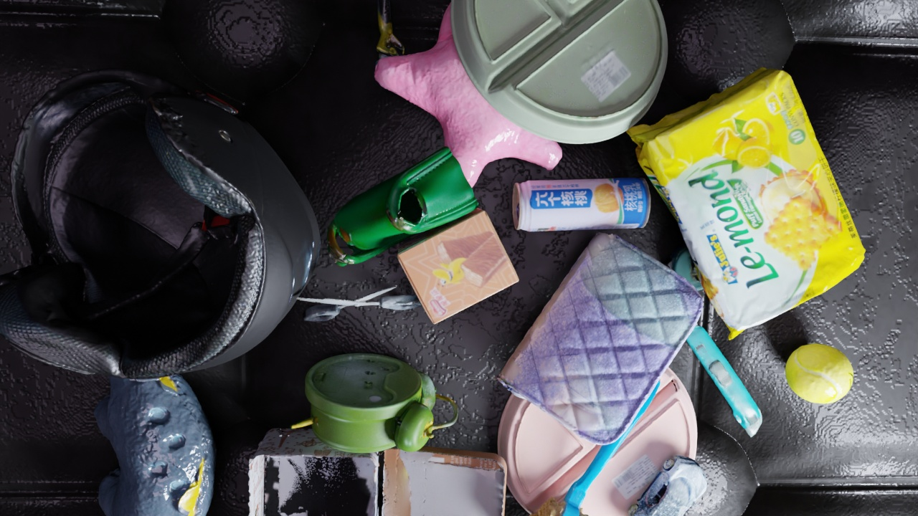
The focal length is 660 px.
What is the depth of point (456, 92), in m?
0.619
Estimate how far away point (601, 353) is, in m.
0.637
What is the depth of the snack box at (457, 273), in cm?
66.4
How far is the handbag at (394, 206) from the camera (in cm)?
63.0
